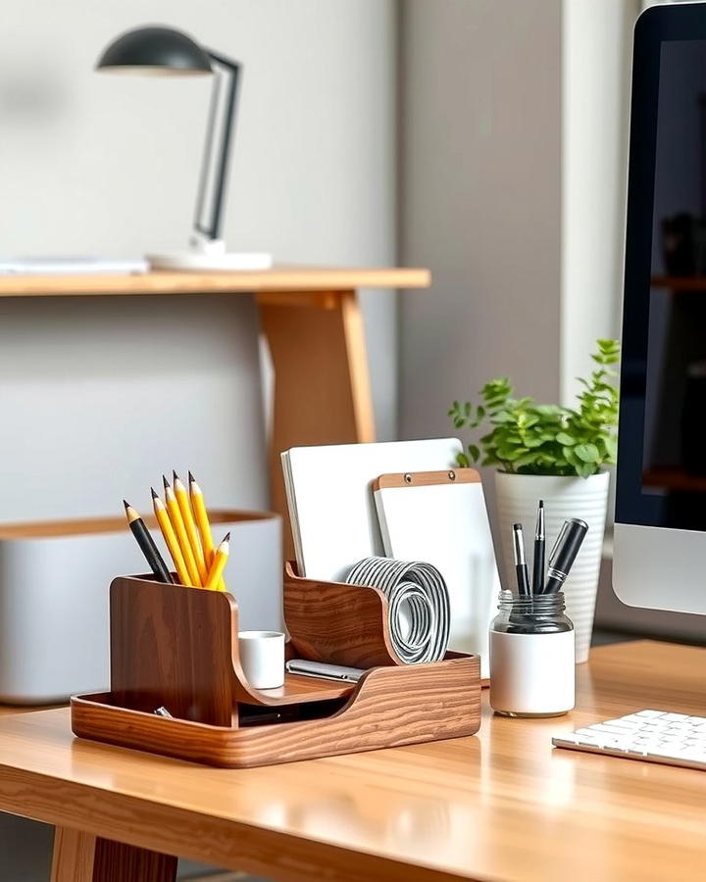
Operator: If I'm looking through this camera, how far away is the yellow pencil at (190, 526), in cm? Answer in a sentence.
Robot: In this image, the depth of the yellow pencil at (190, 526) is roughly 216.6cm.
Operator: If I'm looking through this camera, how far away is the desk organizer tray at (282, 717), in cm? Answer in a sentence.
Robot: In this image, the depth of the desk organizer tray at (282, 717) is roughly 215.4cm.
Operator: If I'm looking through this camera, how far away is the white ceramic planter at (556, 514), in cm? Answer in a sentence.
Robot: In this image, the depth of the white ceramic planter at (556, 514) is roughly 247.3cm.
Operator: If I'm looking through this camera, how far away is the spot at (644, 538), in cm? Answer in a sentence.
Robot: In this image, the depth of the spot at (644, 538) is roughly 230.3cm.
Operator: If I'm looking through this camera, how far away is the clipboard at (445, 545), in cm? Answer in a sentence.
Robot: In this image, the depth of the clipboard at (445, 545) is roughly 237.3cm.
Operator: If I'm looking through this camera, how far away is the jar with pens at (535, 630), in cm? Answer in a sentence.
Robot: In this image, the depth of the jar with pens at (535, 630) is roughly 225.2cm.
